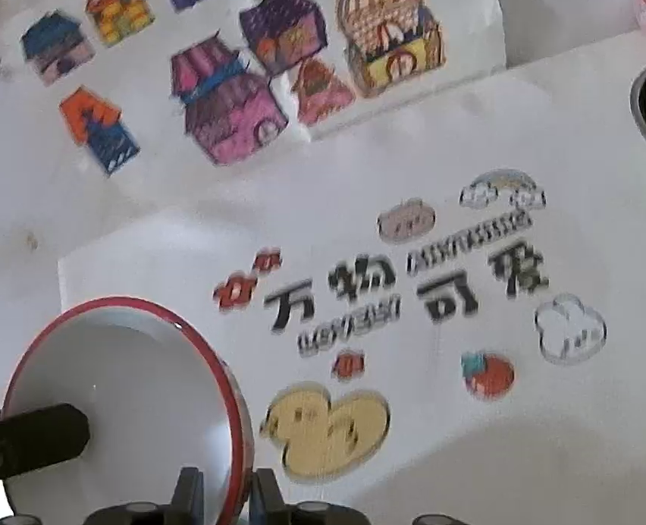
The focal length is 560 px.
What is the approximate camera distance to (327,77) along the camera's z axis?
443 mm

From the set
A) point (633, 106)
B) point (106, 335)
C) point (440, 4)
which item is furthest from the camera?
point (440, 4)

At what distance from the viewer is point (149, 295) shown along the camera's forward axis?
41.5 centimetres

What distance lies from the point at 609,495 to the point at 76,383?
9.40 inches

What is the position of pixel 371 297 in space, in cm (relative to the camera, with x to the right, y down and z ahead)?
(3.1, 2.2, 35.2)

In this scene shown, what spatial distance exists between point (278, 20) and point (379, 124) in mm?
121

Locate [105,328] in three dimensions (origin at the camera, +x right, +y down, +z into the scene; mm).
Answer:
(-64, 19, 156)

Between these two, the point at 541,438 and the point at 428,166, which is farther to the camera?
the point at 428,166

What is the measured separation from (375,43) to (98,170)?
0.253m

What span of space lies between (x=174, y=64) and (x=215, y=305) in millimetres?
189

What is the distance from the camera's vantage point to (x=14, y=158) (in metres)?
0.414

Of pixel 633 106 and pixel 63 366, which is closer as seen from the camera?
pixel 63 366

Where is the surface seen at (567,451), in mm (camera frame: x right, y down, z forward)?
(125, 88, 250)

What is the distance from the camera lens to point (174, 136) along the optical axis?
44.8cm

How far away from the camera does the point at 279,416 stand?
31.4 centimetres

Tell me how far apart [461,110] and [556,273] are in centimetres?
18.4

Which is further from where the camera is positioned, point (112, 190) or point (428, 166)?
point (112, 190)

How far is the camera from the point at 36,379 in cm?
15.8

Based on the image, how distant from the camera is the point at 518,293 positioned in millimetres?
319

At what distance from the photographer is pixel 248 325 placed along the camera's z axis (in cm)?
36.6

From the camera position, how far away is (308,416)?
1.013 feet

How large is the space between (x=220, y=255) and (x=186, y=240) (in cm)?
4.0

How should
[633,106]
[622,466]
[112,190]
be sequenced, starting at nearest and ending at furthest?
[622,466] < [633,106] < [112,190]
